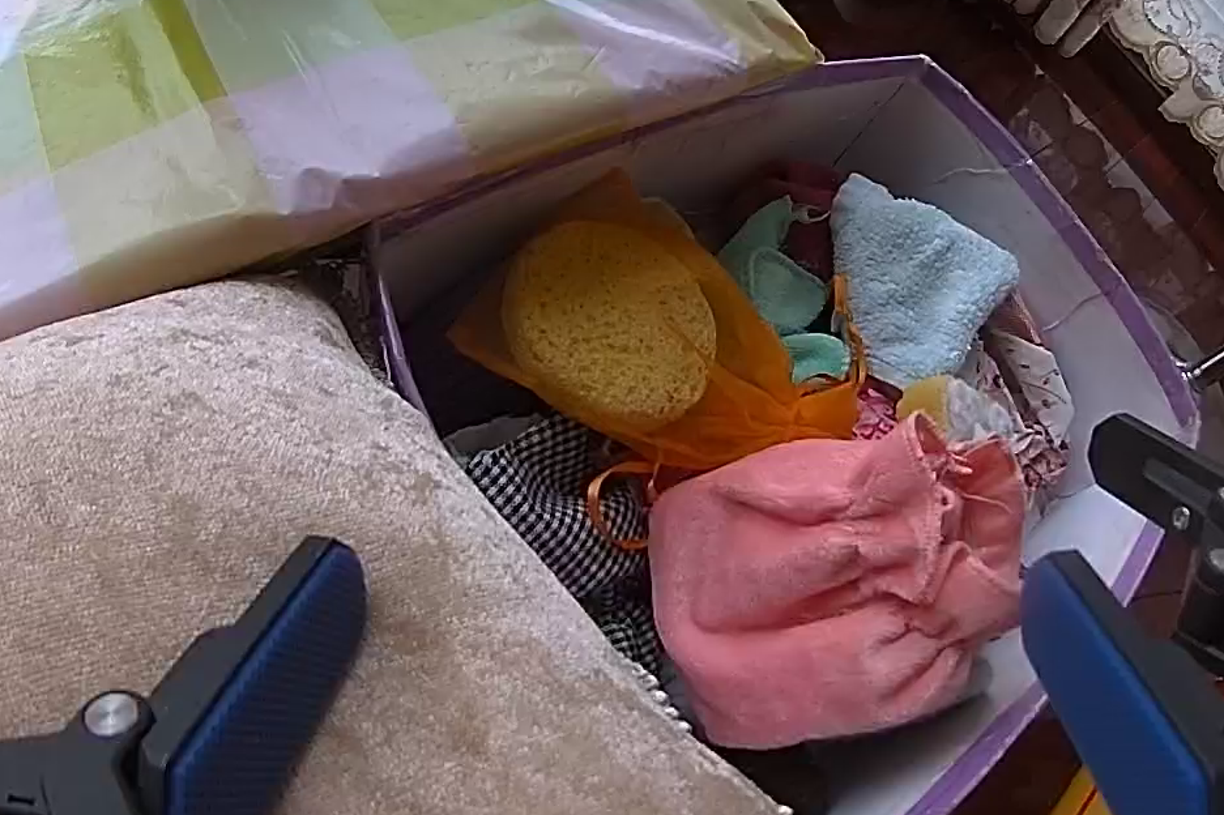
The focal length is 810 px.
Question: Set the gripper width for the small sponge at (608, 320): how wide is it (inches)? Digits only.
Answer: 3.1

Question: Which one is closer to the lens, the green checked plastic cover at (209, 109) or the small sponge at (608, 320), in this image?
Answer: green checked plastic cover

